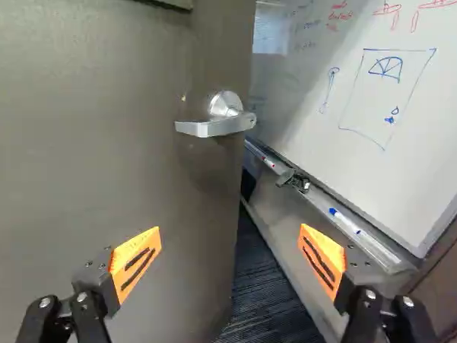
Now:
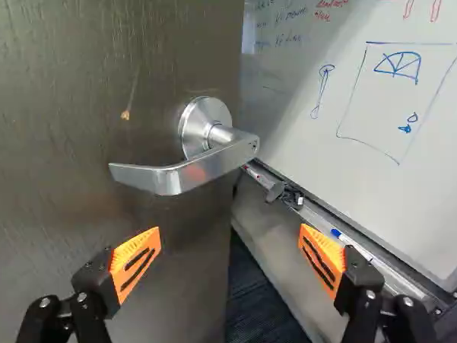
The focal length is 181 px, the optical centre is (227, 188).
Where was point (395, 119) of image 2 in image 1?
[382, 111]
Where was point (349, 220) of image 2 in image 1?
[343, 200]
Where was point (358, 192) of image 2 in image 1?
[353, 176]
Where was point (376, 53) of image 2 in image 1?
[370, 58]
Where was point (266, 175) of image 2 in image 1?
[281, 164]
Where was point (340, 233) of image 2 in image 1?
[336, 211]
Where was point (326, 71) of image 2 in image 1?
[333, 72]
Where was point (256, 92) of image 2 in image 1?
[277, 91]
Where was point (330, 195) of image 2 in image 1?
[332, 180]
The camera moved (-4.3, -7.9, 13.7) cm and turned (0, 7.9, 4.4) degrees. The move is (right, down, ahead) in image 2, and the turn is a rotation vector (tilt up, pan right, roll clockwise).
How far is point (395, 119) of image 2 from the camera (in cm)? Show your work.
Match in image 1: (382, 111)
Lens distortion: small
Without the rotation = (382, 111) rotated by (0, -7.9, -4.4) degrees = (338, 109)
Shift in x = 338 − 395 = -57 px
Pixels from centre = 338 − 227 = 111 px
Depth = (focal length × move right − pixels from centre × move ahead) ÷ shift = (181 × (-4.3) − 111 × 13.7) ÷ (-57) = (-778.3 − 1520.7) ÷ (-57) = -2299 ÷ (-57) = 40.3 cm
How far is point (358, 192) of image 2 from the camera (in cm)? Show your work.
Match in image 1: (353, 176)
Lens distortion: small
Without the rotation = (353, 176) rotated by (0, -7.9, -4.4) degrees = (318, 169)
Shift in x = 318 − 358 = -40 px
Pixels from centre = 318 − 227 = 91 px
Depth = (focal length × move right − pixels from centre × move ahead) ÷ shift = (181 × (-4.3) − 91 × 13.7) ÷ (-40) = (-778.3 − 1246.7) ÷ (-40) = -2025 ÷ (-40) = 50.6 cm
